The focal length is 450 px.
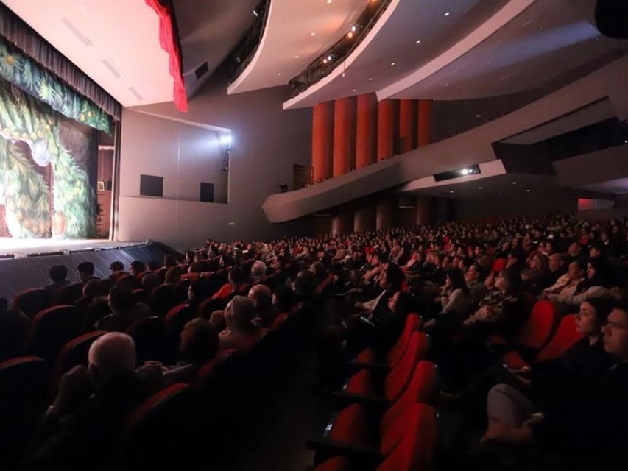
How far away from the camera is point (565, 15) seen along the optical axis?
30.3ft

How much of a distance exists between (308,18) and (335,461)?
493 inches

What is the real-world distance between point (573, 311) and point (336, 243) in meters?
8.63

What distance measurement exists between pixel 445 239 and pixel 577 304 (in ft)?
23.2

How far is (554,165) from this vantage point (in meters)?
10.8

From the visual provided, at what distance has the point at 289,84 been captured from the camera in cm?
1733

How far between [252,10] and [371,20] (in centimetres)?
360

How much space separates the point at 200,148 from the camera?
1527 centimetres

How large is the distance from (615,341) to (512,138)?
10587mm

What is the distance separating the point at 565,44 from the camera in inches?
440

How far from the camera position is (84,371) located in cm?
159

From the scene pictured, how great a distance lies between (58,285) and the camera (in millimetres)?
3924

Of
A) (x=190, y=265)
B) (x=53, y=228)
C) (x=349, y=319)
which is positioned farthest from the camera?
(x=53, y=228)

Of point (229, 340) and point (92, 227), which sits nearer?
point (229, 340)

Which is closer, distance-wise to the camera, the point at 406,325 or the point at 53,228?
the point at 406,325

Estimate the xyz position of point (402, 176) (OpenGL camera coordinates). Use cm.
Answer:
(288, 191, -1455)

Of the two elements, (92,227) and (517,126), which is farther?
(92,227)

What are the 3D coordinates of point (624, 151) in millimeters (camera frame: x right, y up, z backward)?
(6090, 1638, -8737)

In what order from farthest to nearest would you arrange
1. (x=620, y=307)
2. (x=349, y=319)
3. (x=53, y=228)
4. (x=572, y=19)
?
(x=53, y=228) → (x=572, y=19) → (x=349, y=319) → (x=620, y=307)

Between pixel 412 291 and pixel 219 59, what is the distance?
12727 mm

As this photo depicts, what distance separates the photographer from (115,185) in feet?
43.2

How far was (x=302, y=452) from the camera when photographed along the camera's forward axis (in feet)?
7.18

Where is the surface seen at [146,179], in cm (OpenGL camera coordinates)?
(-514, 170, -1366)
